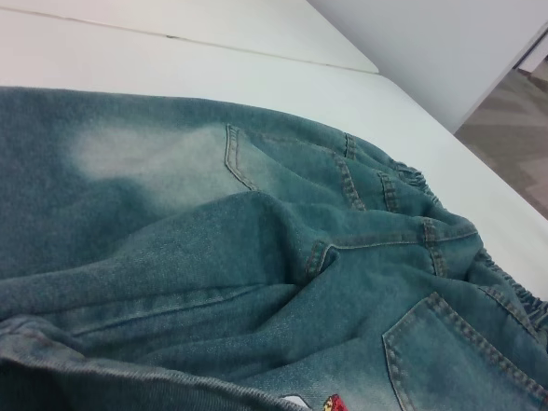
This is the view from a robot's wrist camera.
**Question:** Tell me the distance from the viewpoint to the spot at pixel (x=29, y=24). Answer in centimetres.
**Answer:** Somewhere near 42.7 centimetres.

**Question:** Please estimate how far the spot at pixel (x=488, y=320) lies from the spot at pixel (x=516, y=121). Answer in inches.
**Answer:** Just about 154.4 inches.

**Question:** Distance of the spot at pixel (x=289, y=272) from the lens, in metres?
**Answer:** 0.343 metres, roughly.

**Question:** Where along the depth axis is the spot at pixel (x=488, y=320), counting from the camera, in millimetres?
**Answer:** 435 millimetres, roughly.

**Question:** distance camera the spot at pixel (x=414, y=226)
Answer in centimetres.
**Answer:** The spot at pixel (x=414, y=226) sits about 46.7 centimetres away.

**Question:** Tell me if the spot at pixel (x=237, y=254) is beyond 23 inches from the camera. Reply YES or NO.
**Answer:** NO

